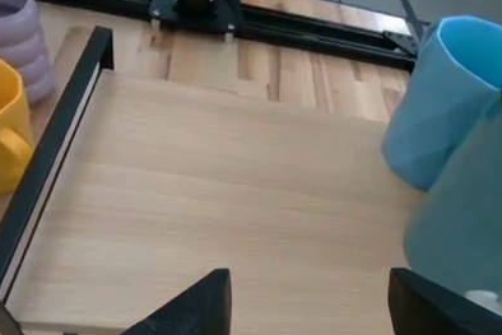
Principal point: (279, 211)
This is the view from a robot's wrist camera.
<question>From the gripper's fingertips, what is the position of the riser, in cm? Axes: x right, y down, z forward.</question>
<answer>(-4.0, -2.8, 15.9)</answer>
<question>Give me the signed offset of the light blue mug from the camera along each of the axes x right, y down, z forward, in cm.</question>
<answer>(10.6, -6.9, 24.7)</answer>
